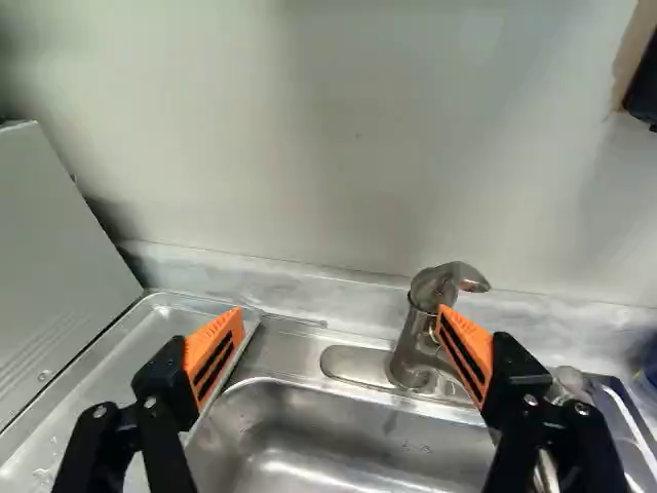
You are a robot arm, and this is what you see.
[request] Please report the distance between the lens and the point at <147, 332>. (Unit: mm) Format: JSON
[reply] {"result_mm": 424}
[request] In terms of depth, which comes first from the camera: the point at <111, 185> or the faucet at <415, 349>? Format: JSON
[reply] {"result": "faucet at <415, 349>"}
[request] I want to know how far the point at <206, 373> is from the faucet at <415, 349>. (Unit: mm) Format: JSON
[reply] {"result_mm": 223}
[request] Figure out whether the point at <284, 396> or the point at <157, 37> is nearer the camera. Format: JSON
[reply] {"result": "point at <157, 37>"}
[request] How far does the point at <68, 92> lie from the point of view of this shot? (Unit: mm) Format: JSON
[reply] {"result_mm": 314}
